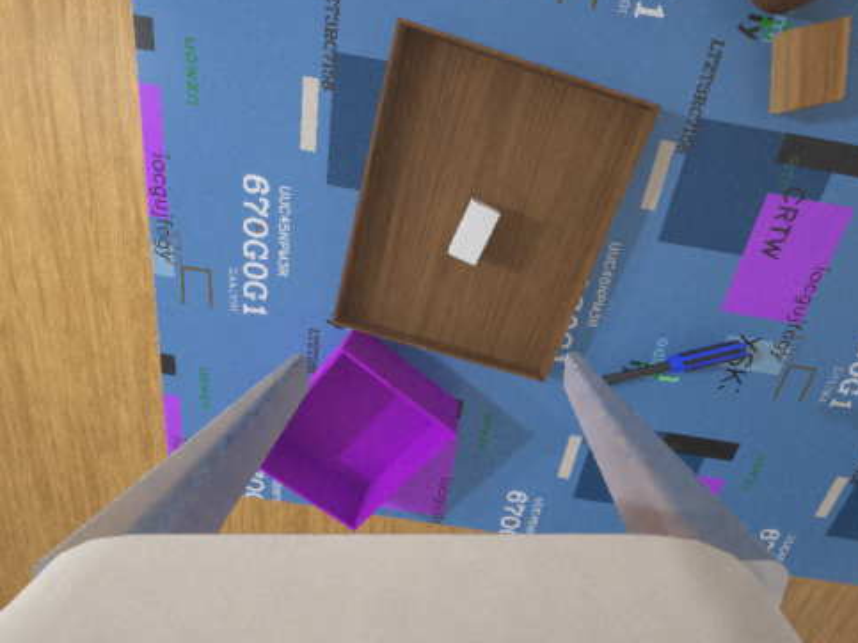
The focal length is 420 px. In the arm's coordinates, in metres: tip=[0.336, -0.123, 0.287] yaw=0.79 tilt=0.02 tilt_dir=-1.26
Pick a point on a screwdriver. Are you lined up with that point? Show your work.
Screwdriver: pixel (686, 361)
Going straight down, the gripper lands at: (451, 253)
Gap right in the image ≈ 0.209 m
Gap up in the image ≈ -0.103 m
Image right, in the arm's axes = (cos(yaw), sin(yaw)) = (cos(0.79), sin(0.79)) = (0.704, 0.710)
Image up, in the arm's axes = (-sin(yaw), cos(yaw)) = (-0.710, 0.704)
Move = gap right × image right + gap up × image up = 0.209 × (0.704, 0.710) + (-0.103) × (-0.710, 0.704) = (0.220, 0.076) m
New position = tip + move = (0.336, -0.123) + (0.220, 0.076) = (0.556, -0.047) m
Distance to move = √(0.220² + 0.076²) = 0.233 m
Lined up (within 0.02 m)? 0.233 ≥ 0.02, so no
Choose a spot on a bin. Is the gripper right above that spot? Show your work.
Bin: pixel (361, 430)
Going straight down, the gripper lands at: (451, 253)
Gap right in the image ≈ -0.093 m
Gap up in the image ≈ -0.188 m
Image right, in the arm's axes = (cos(yaw), sin(yaw)) = (cos(0.79), sin(0.79)) = (0.704, 0.710)
Image up, in the arm's axes = (-sin(yaw), cos(yaw)) = (-0.710, 0.704)
Move = gap right × image right + gap up × image up = -0.093 × (0.704, 0.710) + (-0.188) × (-0.710, 0.704) = (0.068, -0.198) m
New position = tip + move = (0.336, -0.123) + (0.068, -0.198) = (0.404, -0.321) m
Distance to move = √(0.068² + (-0.198)²) = 0.209 m
Lined up (within 0.02 m)? 0.209 ≥ 0.02, so no
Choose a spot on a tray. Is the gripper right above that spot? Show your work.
Tray: pixel (501, 160)
Going straight down, the gripper lands at: (451, 253)
Gap right in the image ≈ 0.041 m
Gap up in the image ≈ 0.068 m
Image right, in the arm's axes = (cos(yaw), sin(yaw)) = (cos(0.79), sin(0.79)) = (0.704, 0.710)
Image up, in the arm's axes = (-sin(yaw), cos(yaw)) = (-0.710, 0.704)
Move = gap right × image right + gap up × image up = 0.041 × (0.704, 0.710) + 0.068 × (-0.710, 0.704) = (-0.019, 0.077) m
New position = tip + move = (0.336, -0.123) + (-0.019, 0.077) = (0.317, -0.046) m
Distance to move = √((-0.019)² + 0.077²) = 0.079 m
Lined up (within 0.02 m)? 0.079 ≥ 0.02, so no
